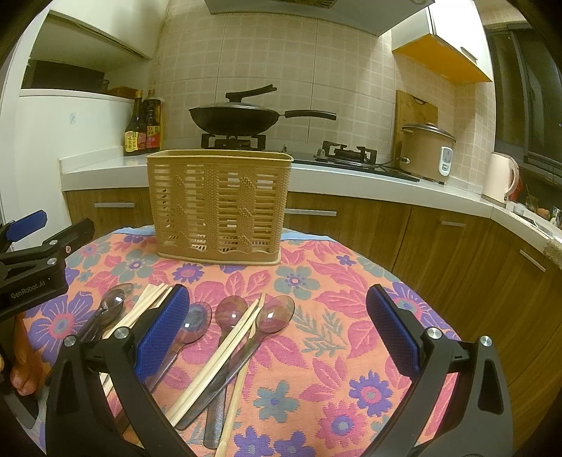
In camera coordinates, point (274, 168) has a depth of 9.5 in.
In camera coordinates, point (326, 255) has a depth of 13.2 in.
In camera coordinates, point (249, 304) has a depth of 8.9 in.
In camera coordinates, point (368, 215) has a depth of 19.7 in.
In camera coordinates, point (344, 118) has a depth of 36.5 in.
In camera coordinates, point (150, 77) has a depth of 28.5 in.
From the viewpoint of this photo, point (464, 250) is 23.2 in away.
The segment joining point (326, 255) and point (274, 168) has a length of 6.5 in.
